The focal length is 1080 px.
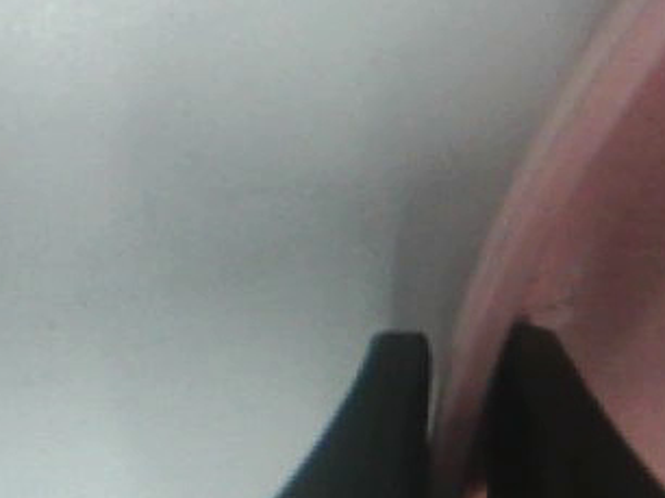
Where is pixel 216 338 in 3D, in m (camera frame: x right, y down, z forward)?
(-0.013, 0.010, 0.132)

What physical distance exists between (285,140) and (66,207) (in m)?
0.03

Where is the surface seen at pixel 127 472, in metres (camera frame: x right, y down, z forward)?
(-0.024, 0.027, 0.140)

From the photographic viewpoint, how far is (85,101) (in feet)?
0.40

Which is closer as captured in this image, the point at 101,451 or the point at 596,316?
the point at 596,316

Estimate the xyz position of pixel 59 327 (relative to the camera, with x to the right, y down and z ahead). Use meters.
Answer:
(-0.031, 0.009, 0.132)

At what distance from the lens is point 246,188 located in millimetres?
124

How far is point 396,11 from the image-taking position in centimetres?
11.5

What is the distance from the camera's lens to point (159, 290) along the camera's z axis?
0.426 feet

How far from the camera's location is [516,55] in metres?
0.12

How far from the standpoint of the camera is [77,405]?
0.14m

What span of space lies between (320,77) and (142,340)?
0.04 m

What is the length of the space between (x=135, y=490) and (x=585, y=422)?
0.215 feet

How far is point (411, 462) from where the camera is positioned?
0.305 feet

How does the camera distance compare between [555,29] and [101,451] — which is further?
[101,451]

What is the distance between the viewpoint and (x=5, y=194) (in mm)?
125

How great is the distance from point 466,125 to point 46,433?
2.46 inches

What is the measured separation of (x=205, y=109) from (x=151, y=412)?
0.127ft

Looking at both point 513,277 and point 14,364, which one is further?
point 14,364

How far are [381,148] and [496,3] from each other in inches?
0.82

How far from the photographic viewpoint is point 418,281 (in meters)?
0.13
